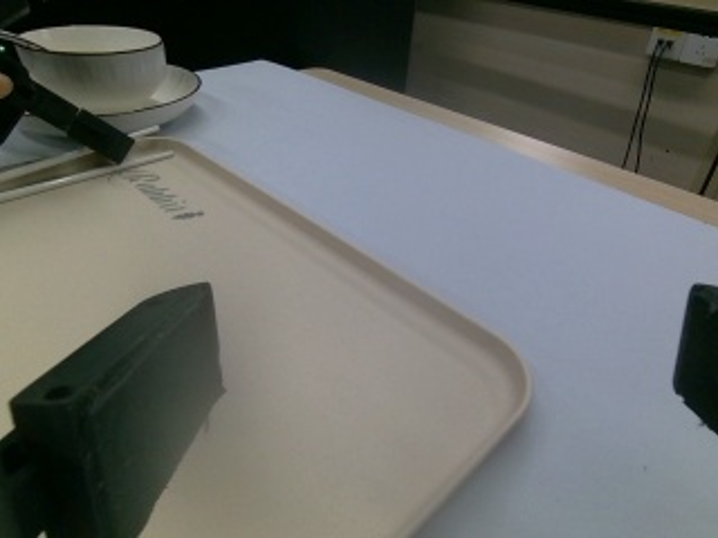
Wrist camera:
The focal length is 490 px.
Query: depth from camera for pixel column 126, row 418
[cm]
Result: 6.6 centimetres.
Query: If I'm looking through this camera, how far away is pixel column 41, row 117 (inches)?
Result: 13.9 inches.
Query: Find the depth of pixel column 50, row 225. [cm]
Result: 32.8 centimetres.
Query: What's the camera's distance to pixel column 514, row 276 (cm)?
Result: 29.3 centimetres.
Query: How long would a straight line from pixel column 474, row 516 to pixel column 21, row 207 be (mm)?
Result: 343 millimetres.
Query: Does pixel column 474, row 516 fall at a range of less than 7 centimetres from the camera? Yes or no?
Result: No.
